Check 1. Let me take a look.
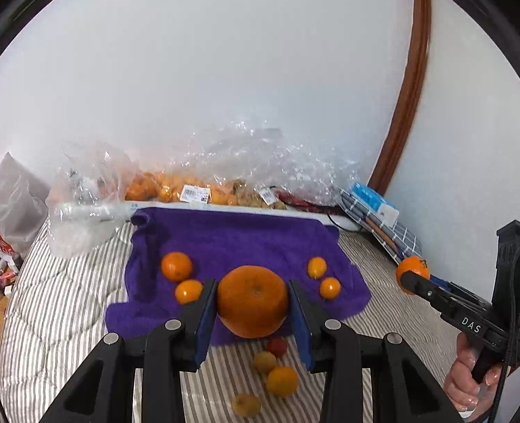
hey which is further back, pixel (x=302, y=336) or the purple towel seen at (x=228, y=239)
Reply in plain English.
Of the pair pixel (x=302, y=336) and the purple towel seen at (x=228, y=239), the one farther out is the purple towel seen at (x=228, y=239).
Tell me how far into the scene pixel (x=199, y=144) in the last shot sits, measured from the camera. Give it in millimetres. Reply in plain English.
Pixel (x=199, y=144) in the last shot lies at roughly 454 millimetres from the camera.
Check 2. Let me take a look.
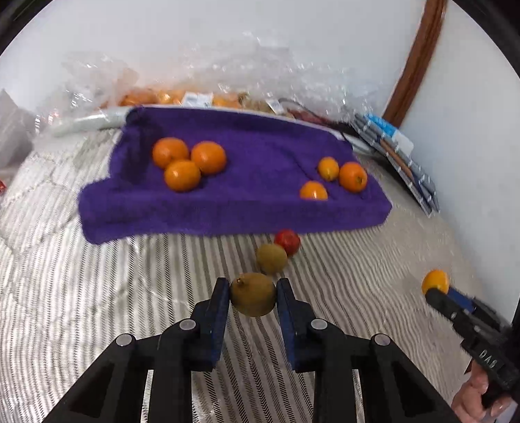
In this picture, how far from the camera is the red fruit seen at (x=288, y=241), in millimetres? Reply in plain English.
From the lens, the red fruit seen at (x=288, y=241) is about 184 millimetres away.
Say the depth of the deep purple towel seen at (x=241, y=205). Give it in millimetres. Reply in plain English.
The z-distance from the camera to the deep purple towel seen at (x=241, y=205) is 177 millimetres.
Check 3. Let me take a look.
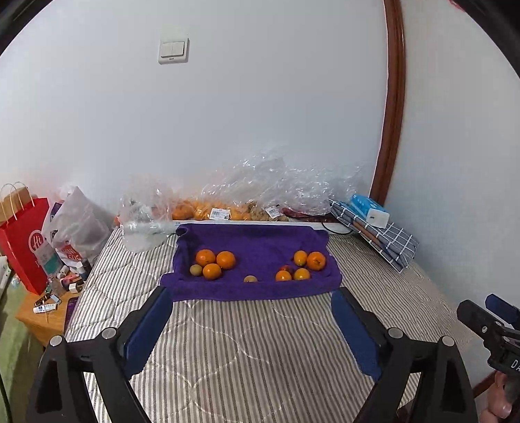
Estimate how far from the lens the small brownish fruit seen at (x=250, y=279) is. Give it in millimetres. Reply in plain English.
The distance from the camera to the small brownish fruit seen at (x=250, y=279) comes out to 391 millimetres.
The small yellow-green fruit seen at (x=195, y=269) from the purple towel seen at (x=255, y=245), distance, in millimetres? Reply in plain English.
Measured point to point, the small yellow-green fruit seen at (x=195, y=269) and the purple towel seen at (x=255, y=245) are 175 millimetres apart.
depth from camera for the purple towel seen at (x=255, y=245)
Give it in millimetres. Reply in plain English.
Measured from the camera, the purple towel seen at (x=255, y=245) is 529 millimetres away.
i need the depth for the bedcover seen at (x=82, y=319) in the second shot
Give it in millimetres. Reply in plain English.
Along the camera's viewing axis, the bedcover seen at (x=82, y=319) in the second shot is 99 millimetres out.
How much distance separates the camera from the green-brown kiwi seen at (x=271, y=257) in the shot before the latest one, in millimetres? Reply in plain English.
The green-brown kiwi seen at (x=271, y=257) in the shot before the latest one is at a depth of 167 millimetres.
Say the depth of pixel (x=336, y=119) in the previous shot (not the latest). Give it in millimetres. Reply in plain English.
From where the picture was taken, pixel (x=336, y=119) in the previous shot (not the latest) is about 406 millimetres away.
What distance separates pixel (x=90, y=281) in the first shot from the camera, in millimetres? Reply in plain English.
Pixel (x=90, y=281) in the first shot is at a depth of 209 millimetres.
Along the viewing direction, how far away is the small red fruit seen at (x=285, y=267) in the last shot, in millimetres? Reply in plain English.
Relative to the camera, the small red fruit seen at (x=285, y=267) in the last shot sits at a depth of 448 millimetres.
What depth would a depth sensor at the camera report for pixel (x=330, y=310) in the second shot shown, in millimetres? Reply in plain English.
The scene depth at pixel (x=330, y=310) in the second shot shown is 164 millimetres.
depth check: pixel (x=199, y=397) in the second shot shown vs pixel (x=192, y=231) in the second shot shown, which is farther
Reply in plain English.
Of pixel (x=199, y=397) in the second shot shown and pixel (x=192, y=231) in the second shot shown, the one sitting further away is pixel (x=192, y=231) in the second shot shown.
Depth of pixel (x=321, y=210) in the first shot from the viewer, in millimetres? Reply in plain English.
In camera coordinates, pixel (x=321, y=210) in the first shot has a depth of 524 millimetres.
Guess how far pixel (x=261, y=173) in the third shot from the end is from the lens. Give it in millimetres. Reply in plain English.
The camera is separated from pixel (x=261, y=173) in the third shot from the end by 487 millimetres.
